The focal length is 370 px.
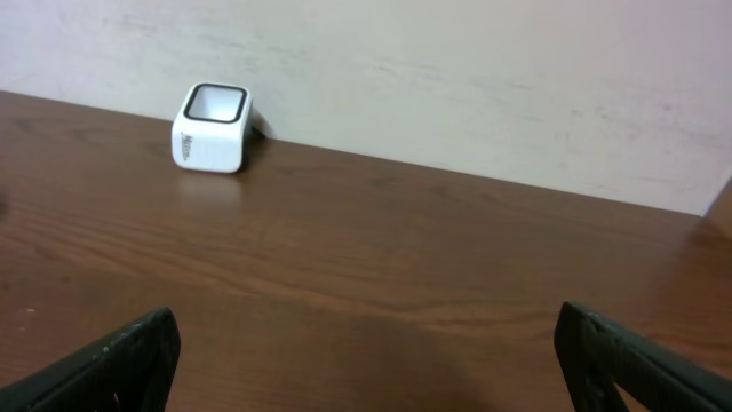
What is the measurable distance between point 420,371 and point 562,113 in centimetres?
45.7

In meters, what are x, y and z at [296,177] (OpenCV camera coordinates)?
(-0.090, -0.036, 0.507)

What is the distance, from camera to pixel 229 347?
10.71 inches

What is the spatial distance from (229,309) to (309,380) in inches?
3.60

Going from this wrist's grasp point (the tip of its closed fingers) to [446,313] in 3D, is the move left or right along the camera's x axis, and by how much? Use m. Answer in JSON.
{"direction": "right", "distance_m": 0.076}

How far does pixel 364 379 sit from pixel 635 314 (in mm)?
295

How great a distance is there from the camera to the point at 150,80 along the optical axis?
58.0 centimetres

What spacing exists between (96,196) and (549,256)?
51.9 cm

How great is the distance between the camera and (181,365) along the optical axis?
25.4 cm

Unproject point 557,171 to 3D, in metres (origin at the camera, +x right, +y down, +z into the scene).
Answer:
(0.315, -0.054, 0.597)

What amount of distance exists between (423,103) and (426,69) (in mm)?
50

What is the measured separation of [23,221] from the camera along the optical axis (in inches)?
13.85

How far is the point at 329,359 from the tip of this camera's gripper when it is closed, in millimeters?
200

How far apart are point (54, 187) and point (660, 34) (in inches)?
30.61

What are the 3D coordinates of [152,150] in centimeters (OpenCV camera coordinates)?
(-29.1, -7.5, 51.1)

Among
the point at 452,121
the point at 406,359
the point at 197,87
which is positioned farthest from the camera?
the point at 452,121

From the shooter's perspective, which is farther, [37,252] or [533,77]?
[533,77]

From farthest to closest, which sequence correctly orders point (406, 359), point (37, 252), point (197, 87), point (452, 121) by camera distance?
point (452, 121)
point (197, 87)
point (37, 252)
point (406, 359)

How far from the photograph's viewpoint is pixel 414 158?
607 mm

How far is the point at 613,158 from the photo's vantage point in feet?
1.903

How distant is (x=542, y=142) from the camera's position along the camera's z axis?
577 millimetres

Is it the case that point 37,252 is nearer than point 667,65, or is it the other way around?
point 37,252

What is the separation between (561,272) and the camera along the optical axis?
0.413 meters

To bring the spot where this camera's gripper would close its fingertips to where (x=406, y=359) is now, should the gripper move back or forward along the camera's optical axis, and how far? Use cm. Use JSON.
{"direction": "forward", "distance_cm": 19.1}

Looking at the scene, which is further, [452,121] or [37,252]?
[452,121]

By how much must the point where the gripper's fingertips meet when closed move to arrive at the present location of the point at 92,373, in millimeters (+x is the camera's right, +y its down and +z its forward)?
(-49, -4, -28)

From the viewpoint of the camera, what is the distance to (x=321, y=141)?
1.987ft
